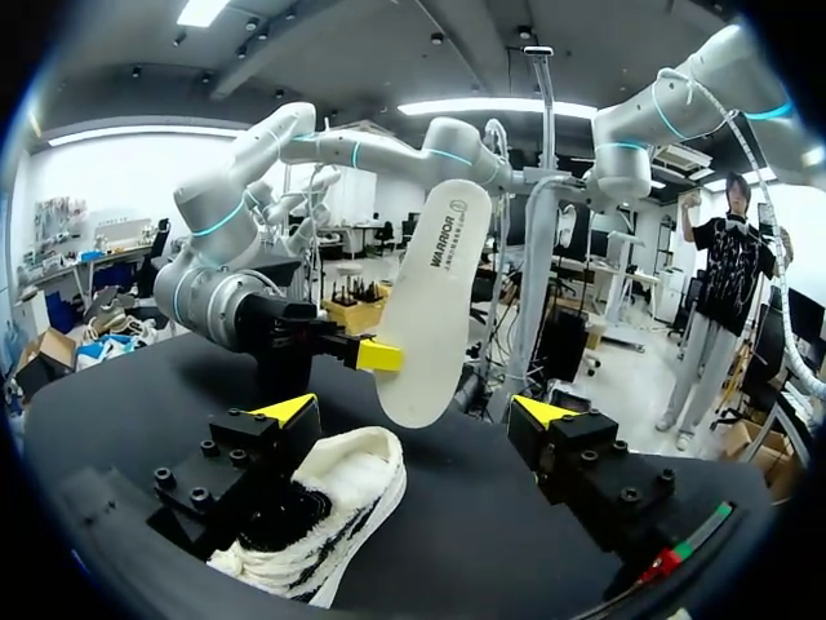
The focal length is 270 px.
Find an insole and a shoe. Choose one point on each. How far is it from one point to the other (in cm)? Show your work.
Insole: pixel (431, 302), depth ~ 24.9 cm
Shoe: pixel (323, 512), depth ~ 10.4 cm
Gap across the image ~ 12.5 cm
Depth gap = 24.9 - 10.4 = 14.5 cm
Distance = sqrt(gap across the image**2 + depth gap**2) = sqrt(12.5**2 + 14.5**2) = 19.1 cm
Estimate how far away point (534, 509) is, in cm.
19.2
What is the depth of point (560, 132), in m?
3.496
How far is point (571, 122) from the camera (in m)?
3.055
